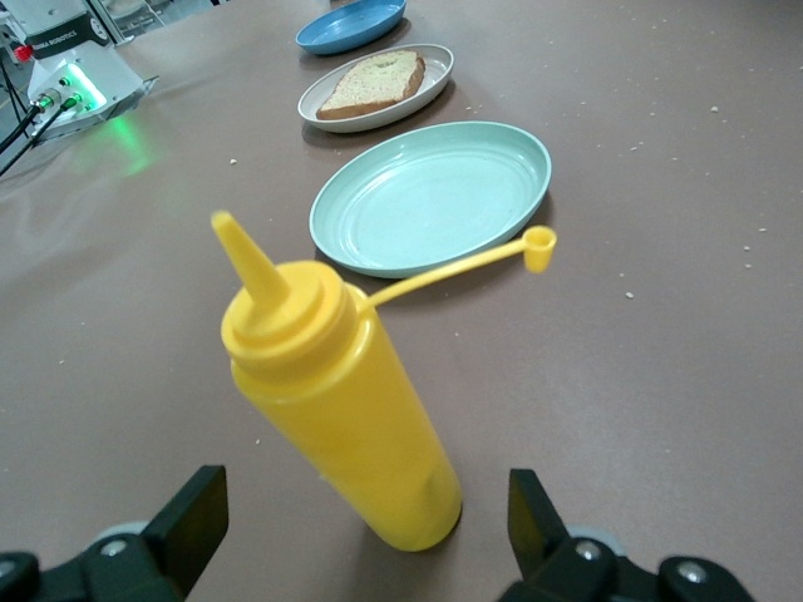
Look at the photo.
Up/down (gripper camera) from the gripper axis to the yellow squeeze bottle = up
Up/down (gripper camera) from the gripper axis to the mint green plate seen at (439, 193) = up
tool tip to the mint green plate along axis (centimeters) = 27
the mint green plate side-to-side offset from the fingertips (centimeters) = right 4
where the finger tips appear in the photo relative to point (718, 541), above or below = above
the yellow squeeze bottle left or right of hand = left
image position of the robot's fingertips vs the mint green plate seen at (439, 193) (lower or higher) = lower
